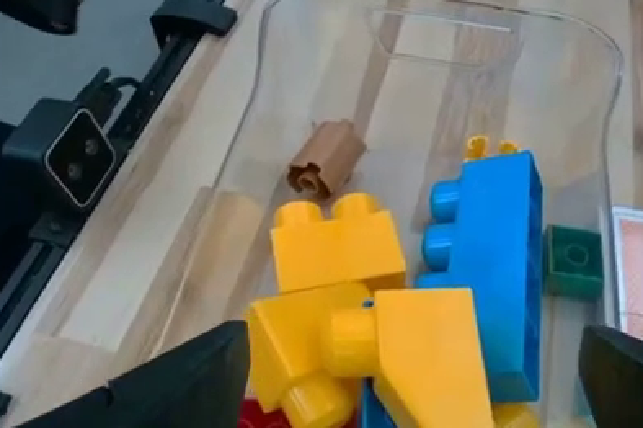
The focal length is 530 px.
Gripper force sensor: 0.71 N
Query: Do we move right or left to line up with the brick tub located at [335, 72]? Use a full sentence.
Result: To center on the brick tub located at [335, 72], the arm must translate left.
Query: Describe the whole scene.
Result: A clear plastic container holding toy building blocks in yellow, blue, green, brown and red sits on a striped wooden surface. Dark gripper fingers reach in from the lower left and right edges. A black device with a light-edged square face is mounted on a dark rail at the left.
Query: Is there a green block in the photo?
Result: Yes, there is.
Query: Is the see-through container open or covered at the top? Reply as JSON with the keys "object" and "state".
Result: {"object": "see-through container", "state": "open"}
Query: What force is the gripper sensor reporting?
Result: The gripper force sensor reports 0.71 N.
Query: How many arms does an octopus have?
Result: Eight arms
